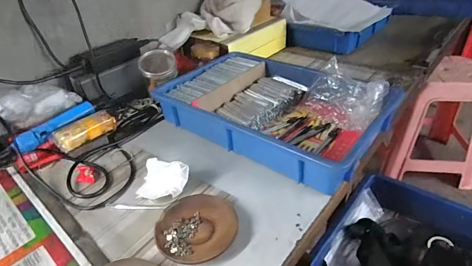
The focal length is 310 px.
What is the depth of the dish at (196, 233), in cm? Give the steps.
Endpoints: (154, 228), (238, 228)
Real size ≈ 12.3 cm
Size in the image = 238 - 154 = 84 px
Depth = focal length * real size / size in the image = 310 * 12.3 / 84 = 45.4 cm
